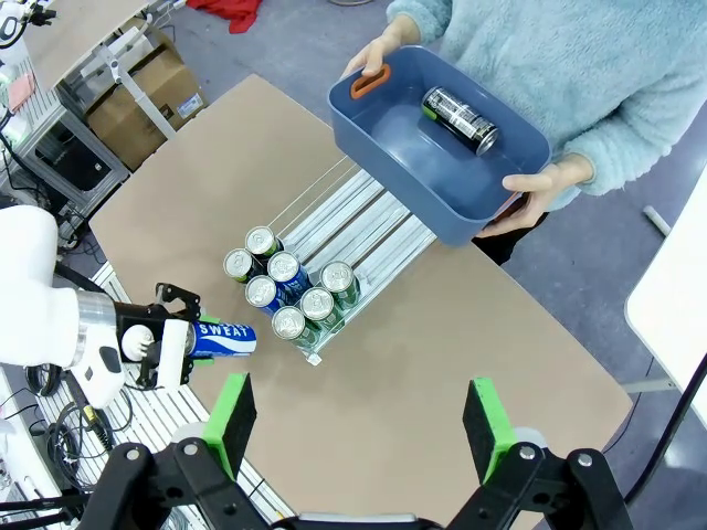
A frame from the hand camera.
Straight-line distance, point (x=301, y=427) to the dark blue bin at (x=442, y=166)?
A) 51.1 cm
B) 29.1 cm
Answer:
A) 51.1 cm
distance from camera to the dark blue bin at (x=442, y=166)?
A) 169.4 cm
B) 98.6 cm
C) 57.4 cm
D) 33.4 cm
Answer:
C) 57.4 cm
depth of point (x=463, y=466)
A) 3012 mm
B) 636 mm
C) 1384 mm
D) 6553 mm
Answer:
B) 636 mm
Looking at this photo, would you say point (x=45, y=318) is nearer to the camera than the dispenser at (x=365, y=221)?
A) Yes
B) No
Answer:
A) Yes
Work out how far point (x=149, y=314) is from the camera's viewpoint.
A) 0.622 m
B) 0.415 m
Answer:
B) 0.415 m
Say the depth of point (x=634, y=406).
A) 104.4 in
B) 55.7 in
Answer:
B) 55.7 in
